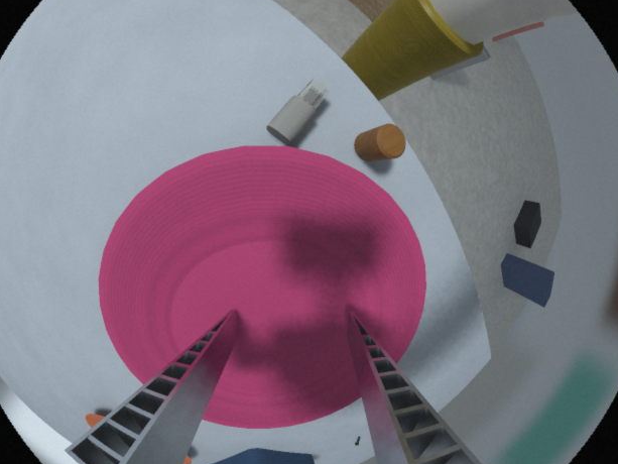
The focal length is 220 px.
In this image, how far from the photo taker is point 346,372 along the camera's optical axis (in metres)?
0.15

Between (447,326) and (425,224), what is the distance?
0.427 ft

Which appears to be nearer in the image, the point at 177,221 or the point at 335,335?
the point at 177,221

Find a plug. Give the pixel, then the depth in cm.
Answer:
[297, 112], 9.2 cm

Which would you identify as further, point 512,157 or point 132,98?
point 512,157

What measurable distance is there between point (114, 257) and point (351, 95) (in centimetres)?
16.2

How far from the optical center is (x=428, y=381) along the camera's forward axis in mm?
214

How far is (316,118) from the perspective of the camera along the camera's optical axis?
10.9 centimetres

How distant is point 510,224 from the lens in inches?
66.48

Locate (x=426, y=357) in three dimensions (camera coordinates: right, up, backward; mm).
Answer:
(133, -140, -192)

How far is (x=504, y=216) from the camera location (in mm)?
1614

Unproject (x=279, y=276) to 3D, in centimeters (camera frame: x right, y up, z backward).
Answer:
(-1.6, -2.5, -12.1)

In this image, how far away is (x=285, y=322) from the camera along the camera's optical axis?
12.9 cm

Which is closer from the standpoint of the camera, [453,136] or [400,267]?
[400,267]

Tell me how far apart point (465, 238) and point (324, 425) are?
1815 millimetres

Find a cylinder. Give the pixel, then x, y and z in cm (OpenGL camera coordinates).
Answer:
[380, 143], at (3.4, 4.1, -9.3)

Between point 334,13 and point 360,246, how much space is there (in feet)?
5.00

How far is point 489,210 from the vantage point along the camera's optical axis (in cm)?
150.7

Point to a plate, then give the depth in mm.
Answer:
[266,267], 117 mm

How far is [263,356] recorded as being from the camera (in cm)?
13.1
